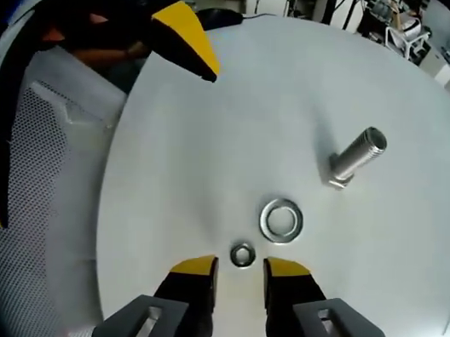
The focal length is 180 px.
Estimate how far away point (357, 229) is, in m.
0.128
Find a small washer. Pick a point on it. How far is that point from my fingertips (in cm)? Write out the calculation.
Where the fingertips would meet: at (238, 262), depth ≈ 12.5 cm
Small washer: at (243, 254), depth ≈ 12.8 cm
Forward = object depth - fingertip depth = 12.8 - 12.5 = 0.3 cm
Right of the fingertips ≈ 0.4 cm
Down from the fingertips ≈ -0.6 cm
Total distance = sqrt(forward^2 + right^2 + down^2) = sqrt(0.3^2 + 0.4^2 + (-0.6)^2) = 0.8 cm
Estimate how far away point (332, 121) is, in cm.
16.3
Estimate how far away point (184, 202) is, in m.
0.142
